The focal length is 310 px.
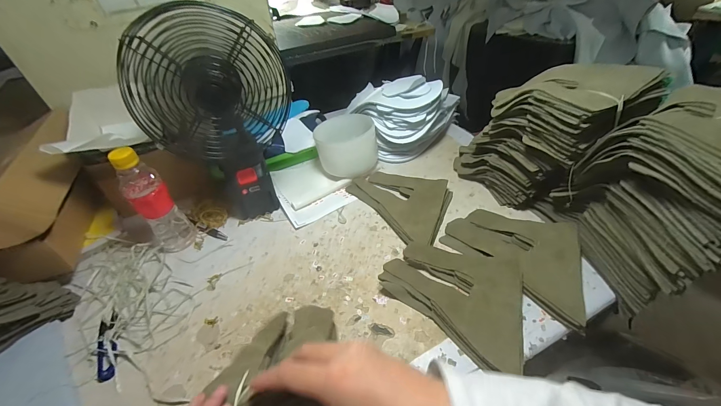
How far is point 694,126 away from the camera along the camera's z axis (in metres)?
0.297

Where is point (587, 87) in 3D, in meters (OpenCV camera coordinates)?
(0.303, -0.154, 0.412)

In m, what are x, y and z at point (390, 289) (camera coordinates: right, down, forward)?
(0.043, 0.125, 0.448)

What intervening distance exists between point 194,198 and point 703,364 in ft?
6.154

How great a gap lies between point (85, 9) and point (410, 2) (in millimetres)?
1996

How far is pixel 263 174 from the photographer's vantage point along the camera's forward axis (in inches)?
21.38

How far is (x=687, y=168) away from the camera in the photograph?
0.956 feet

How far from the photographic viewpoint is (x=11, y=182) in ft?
1.402

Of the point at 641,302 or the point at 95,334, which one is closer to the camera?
the point at 641,302

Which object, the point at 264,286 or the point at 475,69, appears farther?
the point at 475,69

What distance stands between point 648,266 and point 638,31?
6.237ft

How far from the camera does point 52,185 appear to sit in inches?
19.89

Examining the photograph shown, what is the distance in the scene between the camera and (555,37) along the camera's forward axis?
151.3 centimetres

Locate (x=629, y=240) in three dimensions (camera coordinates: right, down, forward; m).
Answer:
(0.335, 0.047, 0.385)

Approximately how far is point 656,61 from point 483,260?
6.318ft

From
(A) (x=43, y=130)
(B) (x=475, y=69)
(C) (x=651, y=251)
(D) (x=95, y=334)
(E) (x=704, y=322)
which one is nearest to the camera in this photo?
(C) (x=651, y=251)

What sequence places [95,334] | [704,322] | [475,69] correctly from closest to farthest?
[95,334] → [704,322] → [475,69]

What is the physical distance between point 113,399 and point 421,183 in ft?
1.774

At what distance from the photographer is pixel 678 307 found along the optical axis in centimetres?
123.3

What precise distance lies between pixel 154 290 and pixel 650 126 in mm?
671

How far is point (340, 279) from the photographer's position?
0.475 meters

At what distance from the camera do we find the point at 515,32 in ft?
5.254

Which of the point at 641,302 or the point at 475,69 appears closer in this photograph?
the point at 641,302
